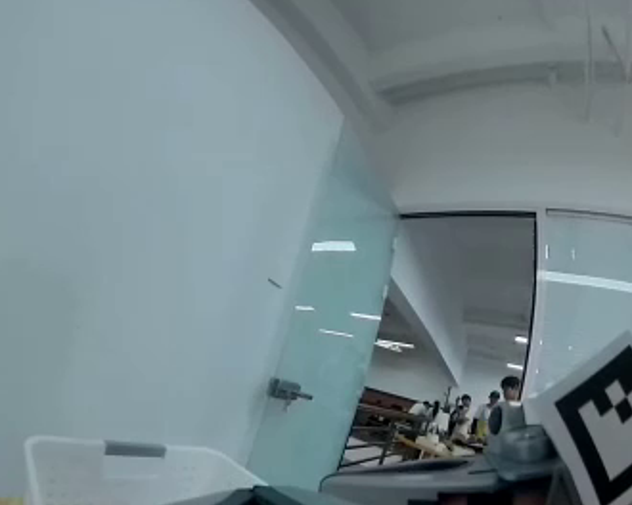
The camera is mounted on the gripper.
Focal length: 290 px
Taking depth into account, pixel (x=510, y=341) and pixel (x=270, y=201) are 522.0 cm apart.
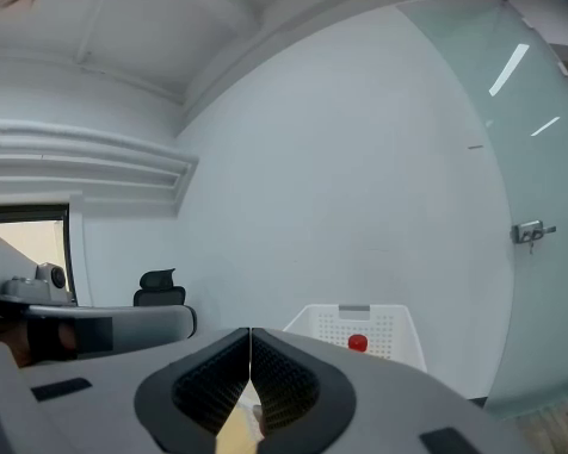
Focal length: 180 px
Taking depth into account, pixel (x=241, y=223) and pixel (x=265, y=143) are 57.1 cm apart.
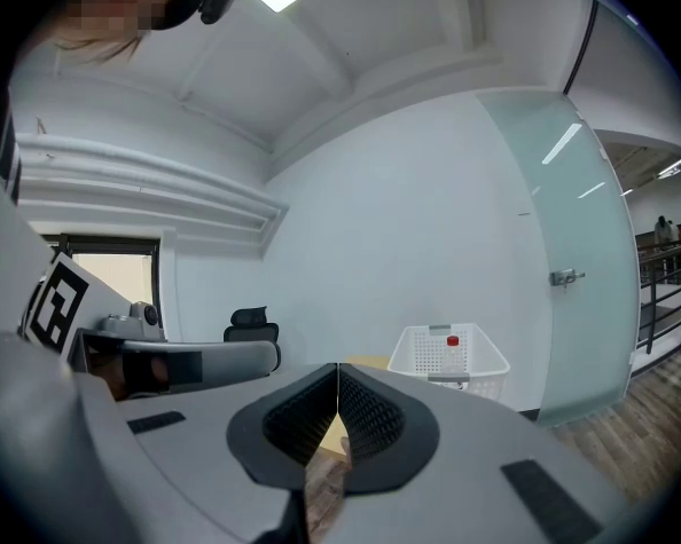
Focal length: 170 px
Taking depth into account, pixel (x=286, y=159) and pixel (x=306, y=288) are 158.5 cm apart.
